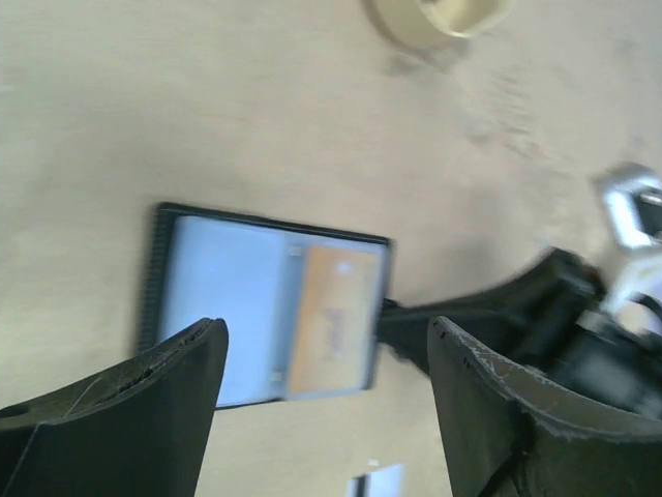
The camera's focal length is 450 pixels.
How long is the orange-gold card in reality? Measure in centimeters.
9
What's the camera's distance to the orange-gold card? Measure in centimeters.
27
